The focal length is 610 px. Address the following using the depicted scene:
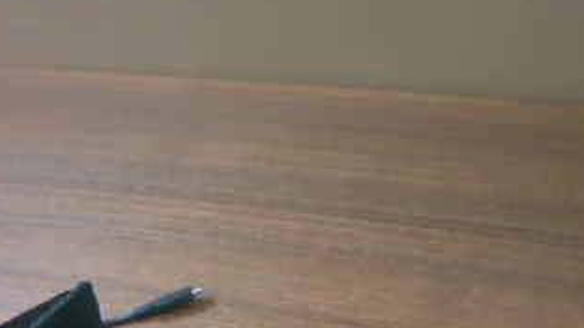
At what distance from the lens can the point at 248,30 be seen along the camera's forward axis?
0.665 meters

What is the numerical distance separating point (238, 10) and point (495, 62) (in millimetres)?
278

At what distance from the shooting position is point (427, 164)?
0.499m

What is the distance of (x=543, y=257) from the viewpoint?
0.383 m

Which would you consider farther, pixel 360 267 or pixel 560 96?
pixel 560 96

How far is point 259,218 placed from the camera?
46.0cm

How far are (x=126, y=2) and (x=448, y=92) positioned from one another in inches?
14.60

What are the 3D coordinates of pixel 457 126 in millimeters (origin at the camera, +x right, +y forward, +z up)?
(155, 550, 34)

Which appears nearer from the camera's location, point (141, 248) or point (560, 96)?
point (141, 248)

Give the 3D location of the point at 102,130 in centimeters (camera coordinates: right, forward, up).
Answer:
(-17.7, 61.5, 3.4)

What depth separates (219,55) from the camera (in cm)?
69.3

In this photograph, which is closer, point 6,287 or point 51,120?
point 6,287

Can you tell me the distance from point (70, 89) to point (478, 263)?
0.511 meters

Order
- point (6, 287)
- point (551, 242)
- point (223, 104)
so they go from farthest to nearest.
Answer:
1. point (223, 104)
2. point (6, 287)
3. point (551, 242)

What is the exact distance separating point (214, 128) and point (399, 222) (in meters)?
0.232

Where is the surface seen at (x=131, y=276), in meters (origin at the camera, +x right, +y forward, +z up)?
(-0.099, 0.420, -0.070)

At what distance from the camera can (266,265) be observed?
1.350 ft

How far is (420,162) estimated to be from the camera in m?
0.504

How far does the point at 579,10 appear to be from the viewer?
1.744 ft

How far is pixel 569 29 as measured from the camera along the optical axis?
1.783 ft

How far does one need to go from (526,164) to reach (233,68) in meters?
0.352

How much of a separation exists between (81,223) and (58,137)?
0.162 metres

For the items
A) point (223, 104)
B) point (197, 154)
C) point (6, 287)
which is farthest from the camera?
point (223, 104)
